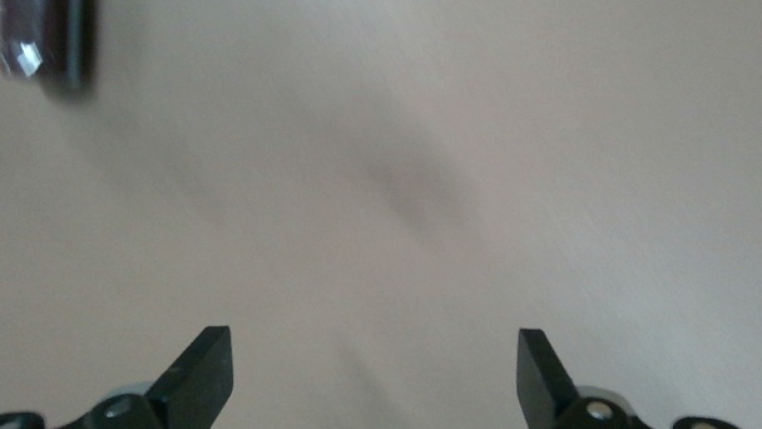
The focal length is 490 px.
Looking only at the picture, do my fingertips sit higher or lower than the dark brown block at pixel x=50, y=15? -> In the picture, the fingertips appear lower than the dark brown block at pixel x=50, y=15.
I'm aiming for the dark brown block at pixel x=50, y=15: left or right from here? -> left
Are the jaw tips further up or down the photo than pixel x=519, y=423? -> The jaw tips are further up in the photo.
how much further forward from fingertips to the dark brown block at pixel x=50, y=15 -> The dark brown block at pixel x=50, y=15 is 6.7 cm ahead.
